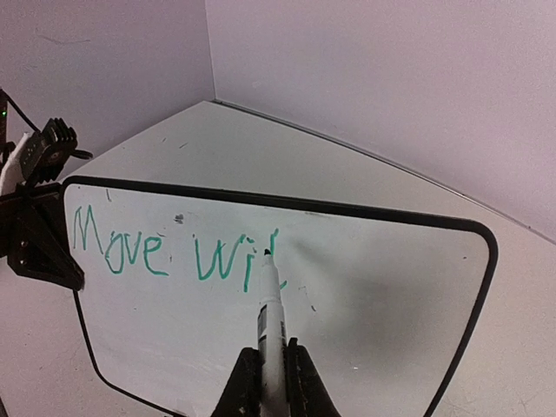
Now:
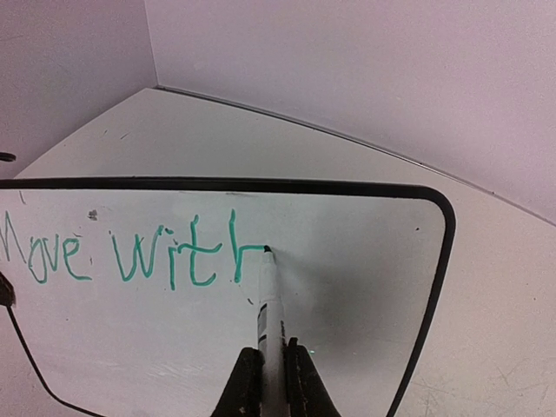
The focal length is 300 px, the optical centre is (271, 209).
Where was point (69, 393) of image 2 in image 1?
[117, 376]
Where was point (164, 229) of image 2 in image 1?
[246, 238]
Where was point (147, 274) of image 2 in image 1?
[223, 276]
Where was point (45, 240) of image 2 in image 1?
[127, 235]
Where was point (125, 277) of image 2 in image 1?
[202, 276]
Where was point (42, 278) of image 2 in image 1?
[117, 269]
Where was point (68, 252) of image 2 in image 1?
[148, 248]
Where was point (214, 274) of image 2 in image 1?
[285, 282]
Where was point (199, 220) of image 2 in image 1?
[279, 233]
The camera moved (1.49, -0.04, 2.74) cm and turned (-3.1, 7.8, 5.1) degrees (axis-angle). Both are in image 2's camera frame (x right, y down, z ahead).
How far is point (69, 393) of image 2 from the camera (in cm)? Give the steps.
Match in image 1: (117, 376)
Lens distortion: too large to triangulate
Estimated depth ~ 18.3 cm
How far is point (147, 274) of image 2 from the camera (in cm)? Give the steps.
Match in image 1: (223, 276)
Lens distortion: too large to triangulate
Estimated depth ~ 14.1 cm
